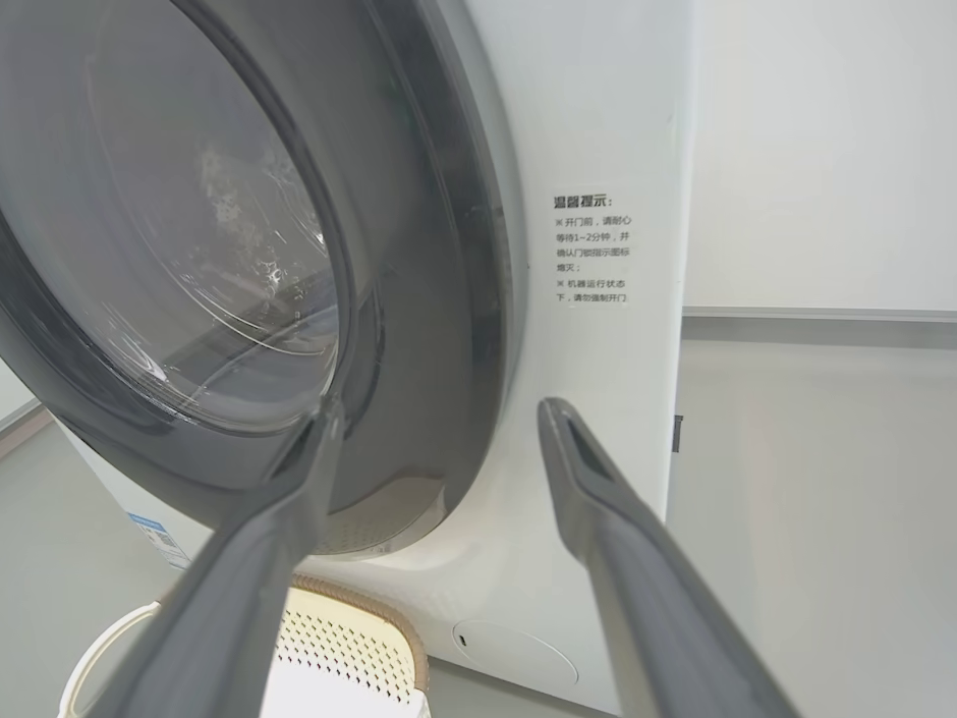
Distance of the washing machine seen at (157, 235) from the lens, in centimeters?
The washing machine seen at (157, 235) sits about 35.8 centimeters away.
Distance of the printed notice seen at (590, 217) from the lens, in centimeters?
The printed notice seen at (590, 217) sits about 18.7 centimeters away.
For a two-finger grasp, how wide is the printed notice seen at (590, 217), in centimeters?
3.0 centimeters wide.
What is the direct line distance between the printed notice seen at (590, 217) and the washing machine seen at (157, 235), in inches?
Roughly 12.1 inches.
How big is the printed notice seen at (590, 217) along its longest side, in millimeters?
I'd say 47 millimeters.
